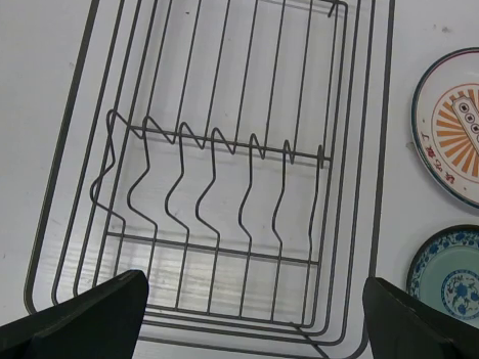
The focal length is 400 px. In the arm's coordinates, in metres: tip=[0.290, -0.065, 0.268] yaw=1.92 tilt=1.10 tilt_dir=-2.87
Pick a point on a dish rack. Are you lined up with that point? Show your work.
Dish rack: at (206, 169)
Going straight down, the gripper lands at: (225, 306)
Gap right in the image ≈ -0.023 m
Gap up in the image ≈ 0.140 m
Image right, in the arm's axes = (cos(yaw), sin(yaw)) = (cos(1.92), sin(1.92)) = (-0.342, 0.940)
Image up, in the arm's axes = (-sin(yaw), cos(yaw)) = (-0.940, -0.342)
Move = gap right × image right + gap up × image up = -0.023 × (-0.342, 0.940) + 0.140 × (-0.940, -0.342) = (-0.124, -0.070) m
New position = tip + move = (0.290, -0.065) + (-0.124, -0.070) = (0.166, -0.135) m
Length of the move = √((-0.124)² + (-0.070)²) = 0.142 m
Lined up (within 0.02 m)? 0.142 ≥ 0.02, so no
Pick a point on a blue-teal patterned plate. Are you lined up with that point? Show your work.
Blue-teal patterned plate: at (468, 273)
Going straight down, the gripper lands at: (225, 306)
Gap right in the image ≈ 0.261 m
Gap up in the image ≈ 0.037 m
Image right, in the arm's axes = (cos(yaw), sin(yaw)) = (cos(1.92), sin(1.92)) = (-0.342, 0.940)
Image up, in the arm's axes = (-sin(yaw), cos(yaw)) = (-0.940, -0.342)
Move = gap right × image right + gap up × image up = 0.261 × (-0.342, 0.940) + 0.037 × (-0.940, -0.342) = (-0.124, 0.233) m
New position = tip + move = (0.290, -0.065) + (-0.124, 0.233) = (0.166, 0.168) m
Length of the move = √((-0.124)² + 0.233²) = 0.264 m
Lined up (within 0.02 m)? 0.264 ≥ 0.02, so no
